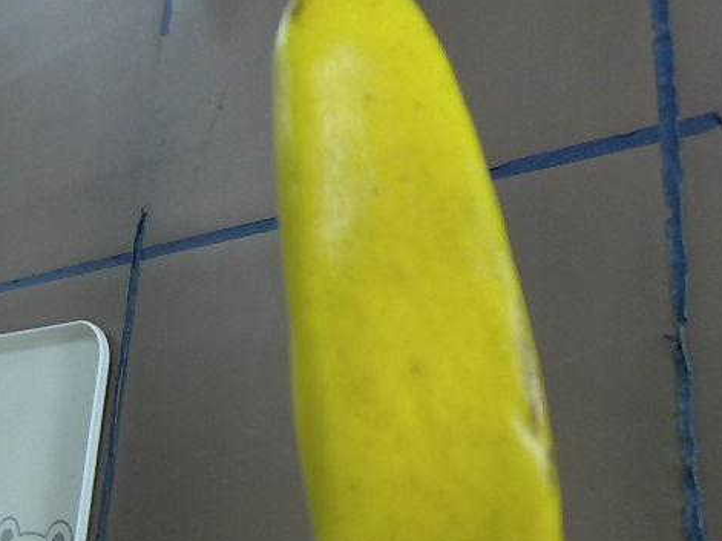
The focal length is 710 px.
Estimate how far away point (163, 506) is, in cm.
49.8
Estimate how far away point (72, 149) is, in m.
0.66
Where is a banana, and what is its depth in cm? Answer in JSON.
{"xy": [426, 448], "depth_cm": 11.9}
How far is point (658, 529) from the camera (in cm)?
32.8
